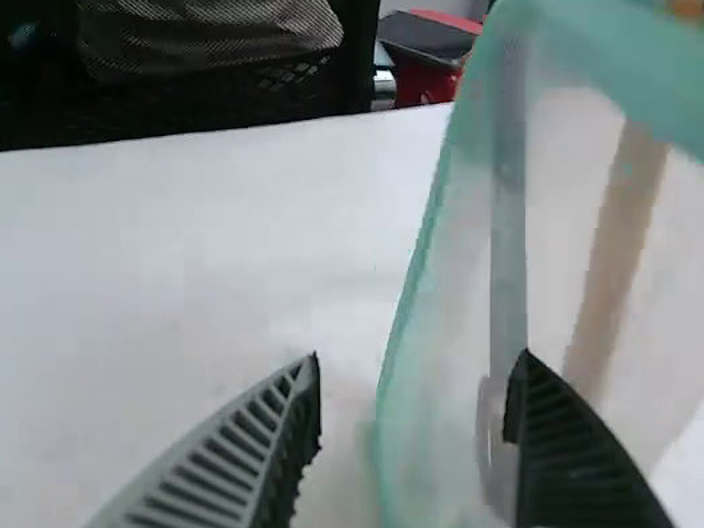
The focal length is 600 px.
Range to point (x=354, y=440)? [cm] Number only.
28.0
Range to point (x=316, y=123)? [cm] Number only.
47.6
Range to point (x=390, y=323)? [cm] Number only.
32.7
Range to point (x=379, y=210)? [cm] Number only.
39.7
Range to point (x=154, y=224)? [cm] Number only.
39.6
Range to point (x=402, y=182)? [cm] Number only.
41.6
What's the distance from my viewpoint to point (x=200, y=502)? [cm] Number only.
8.9
